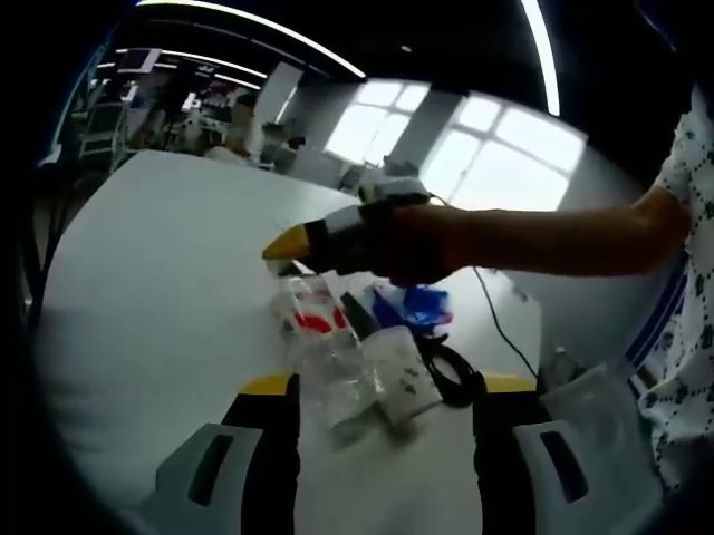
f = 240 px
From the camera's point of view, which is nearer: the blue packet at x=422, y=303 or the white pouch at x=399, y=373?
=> The white pouch.
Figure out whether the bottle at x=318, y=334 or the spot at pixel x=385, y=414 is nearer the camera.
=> The bottle at x=318, y=334.
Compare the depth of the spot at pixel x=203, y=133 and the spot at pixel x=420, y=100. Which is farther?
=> The spot at pixel x=420, y=100.
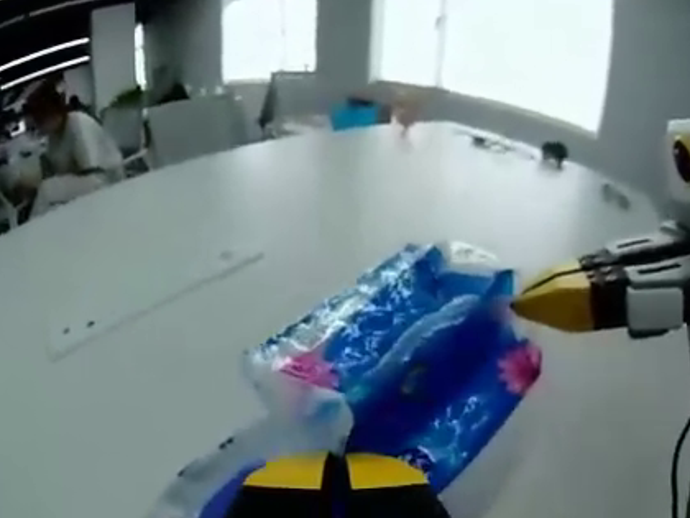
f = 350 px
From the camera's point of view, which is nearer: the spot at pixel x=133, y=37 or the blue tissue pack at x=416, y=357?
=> The blue tissue pack at x=416, y=357.
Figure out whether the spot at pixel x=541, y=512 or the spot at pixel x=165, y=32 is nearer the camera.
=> The spot at pixel x=541, y=512.
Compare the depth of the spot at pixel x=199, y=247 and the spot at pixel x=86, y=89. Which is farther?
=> The spot at pixel x=86, y=89.
